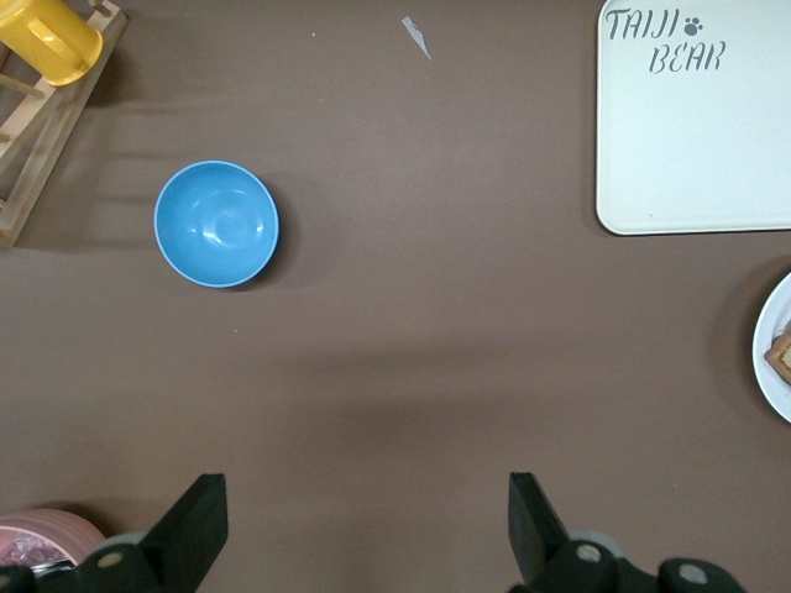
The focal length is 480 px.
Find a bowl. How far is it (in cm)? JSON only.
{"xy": [215, 213], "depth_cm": 54.4}
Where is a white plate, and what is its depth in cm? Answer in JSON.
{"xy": [770, 388], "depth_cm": 55.6}
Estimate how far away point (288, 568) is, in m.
0.606
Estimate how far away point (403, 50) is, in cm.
53.2
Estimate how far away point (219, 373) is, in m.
0.579
